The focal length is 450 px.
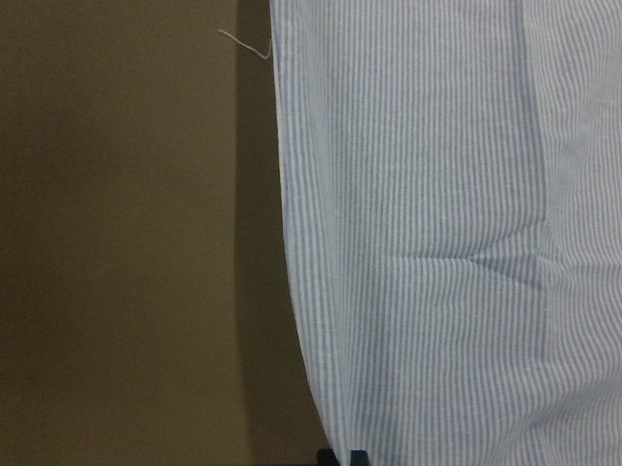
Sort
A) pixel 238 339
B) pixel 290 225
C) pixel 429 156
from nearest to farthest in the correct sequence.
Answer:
pixel 290 225, pixel 238 339, pixel 429 156

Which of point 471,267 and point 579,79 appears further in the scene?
point 579,79

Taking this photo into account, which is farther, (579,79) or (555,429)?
(579,79)

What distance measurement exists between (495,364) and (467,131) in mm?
107

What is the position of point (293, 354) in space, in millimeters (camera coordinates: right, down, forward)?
(-7, 50, 189)

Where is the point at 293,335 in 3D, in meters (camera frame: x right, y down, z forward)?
(-0.008, 0.042, 0.190)

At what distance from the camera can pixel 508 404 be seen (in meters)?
0.187

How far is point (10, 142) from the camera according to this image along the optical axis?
0.617ft

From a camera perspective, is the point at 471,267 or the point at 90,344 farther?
the point at 471,267

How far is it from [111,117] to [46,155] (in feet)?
0.101

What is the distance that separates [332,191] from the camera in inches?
7.59

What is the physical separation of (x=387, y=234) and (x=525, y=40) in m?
0.123

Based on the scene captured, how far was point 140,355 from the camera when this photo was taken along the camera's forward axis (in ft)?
0.594

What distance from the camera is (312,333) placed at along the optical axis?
15.8 cm

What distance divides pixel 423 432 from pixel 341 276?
0.237 ft

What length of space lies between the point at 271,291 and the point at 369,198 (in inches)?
2.39

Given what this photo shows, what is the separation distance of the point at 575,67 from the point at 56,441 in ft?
0.938

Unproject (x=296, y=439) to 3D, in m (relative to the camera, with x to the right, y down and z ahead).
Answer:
(-0.006, 0.083, 0.184)

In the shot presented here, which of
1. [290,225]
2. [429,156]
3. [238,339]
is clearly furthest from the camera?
[429,156]

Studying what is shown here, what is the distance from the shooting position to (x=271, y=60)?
8.25 inches

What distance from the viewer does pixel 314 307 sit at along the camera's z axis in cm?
16.0

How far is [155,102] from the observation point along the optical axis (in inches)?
7.83

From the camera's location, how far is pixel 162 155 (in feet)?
0.641
